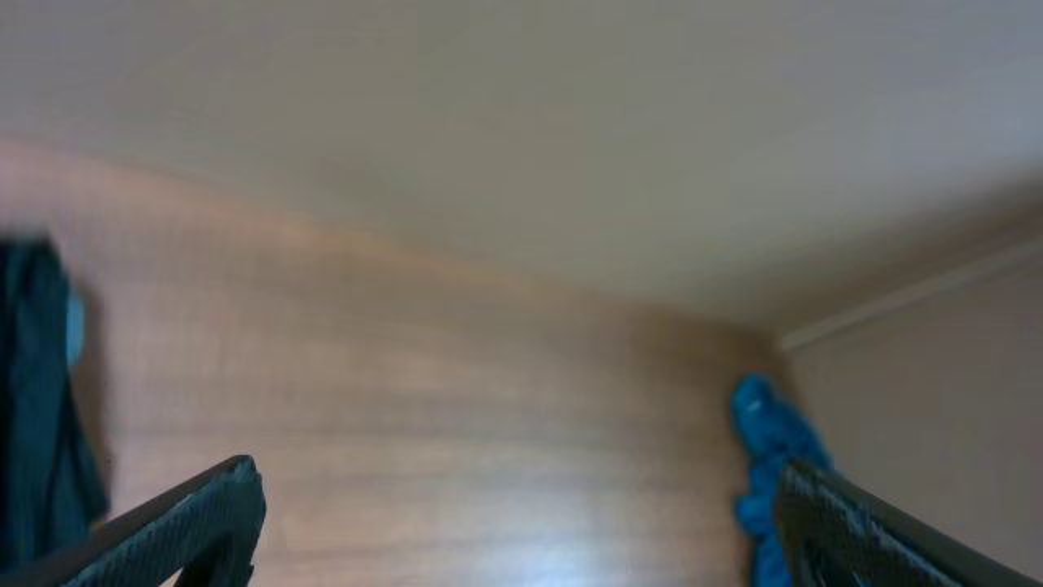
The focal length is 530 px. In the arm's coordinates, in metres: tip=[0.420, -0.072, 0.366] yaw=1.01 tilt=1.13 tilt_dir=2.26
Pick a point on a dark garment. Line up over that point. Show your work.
Dark garment: pixel (52, 498)
Spot straight below the gripper: below the picture
Error right in the picture ≈ -0.104 m
Error up in the picture ≈ 0.045 m
Picture right, in the arm's axes = (cos(yaw), sin(yaw)) = (cos(1.01), sin(1.01)) = (0.532, 0.847)
Picture up, in the arm's axes = (-sin(yaw), cos(yaw)) = (-0.847, 0.532)
Move = error right · picture right + error up · picture up = -0.104 · (0.532, 0.847) + 0.045 · (-0.847, 0.532) = (-0.093, -0.064) m
Goal = tip + move = (0.420, -0.072) + (-0.093, -0.064) = (0.327, -0.136) m
Length of the move = √((-0.093)² + (-0.064)²) = 0.113 m
Already lined up (within 0.02 m)? 0.113 ≥ 0.02, so no
